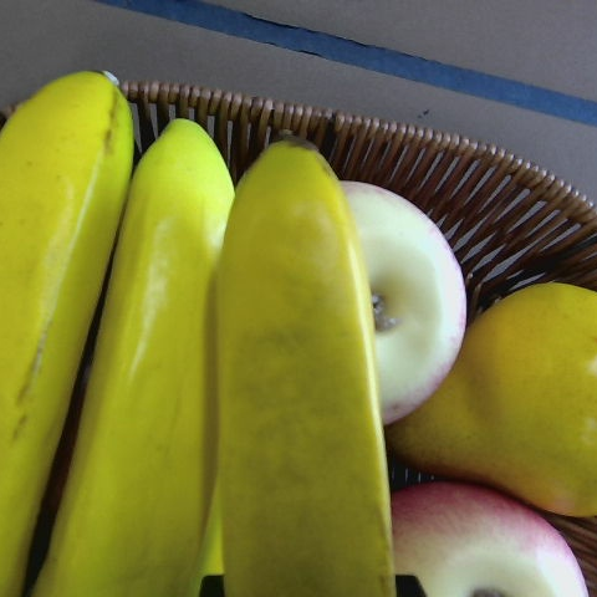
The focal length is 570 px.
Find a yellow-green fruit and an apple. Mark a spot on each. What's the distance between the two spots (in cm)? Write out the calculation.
Yellow-green fruit: pixel (539, 416), depth ≈ 17.2 cm
Apple: pixel (412, 264), depth ≈ 16.3 cm
Difference across the image ≈ 6.0 cm
Depth difference = 17.2 - 16.3 = 0.9 cm
Total distance = √(difference across the image² + depth difference²) = √(6.0² + 0.9²) = 6.1 cm
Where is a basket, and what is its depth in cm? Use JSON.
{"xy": [520, 226], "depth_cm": 21.3}
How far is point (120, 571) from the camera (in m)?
0.136
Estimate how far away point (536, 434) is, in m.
0.173
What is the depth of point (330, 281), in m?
0.107
